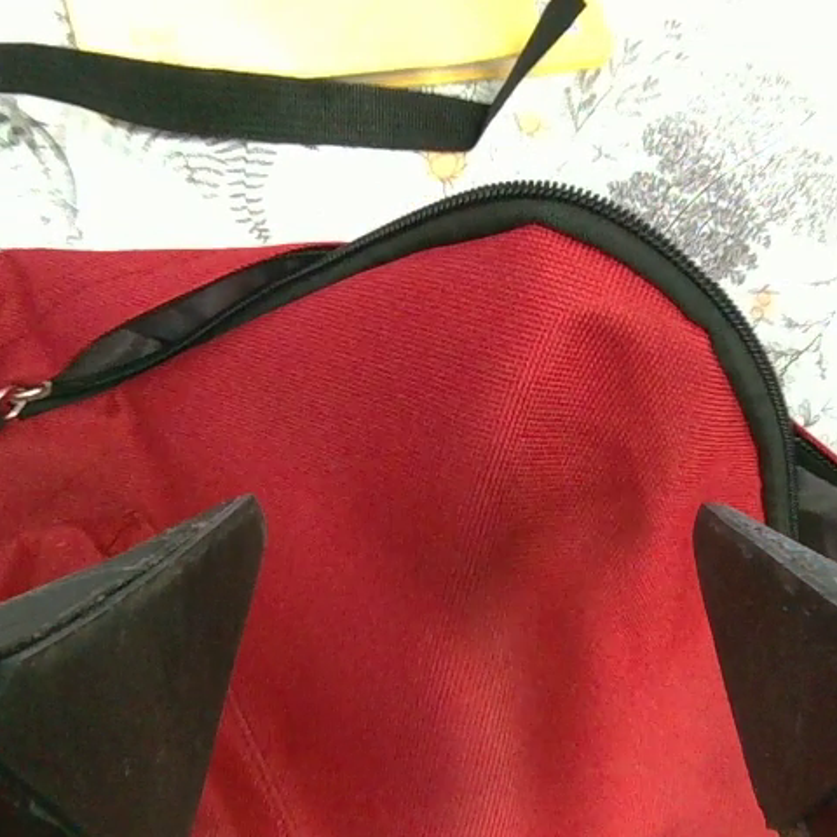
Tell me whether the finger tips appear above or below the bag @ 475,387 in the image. Below
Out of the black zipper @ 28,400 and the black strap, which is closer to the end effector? The black zipper
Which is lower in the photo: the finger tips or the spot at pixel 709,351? The finger tips
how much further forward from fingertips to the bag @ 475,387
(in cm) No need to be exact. Approximately 2 cm
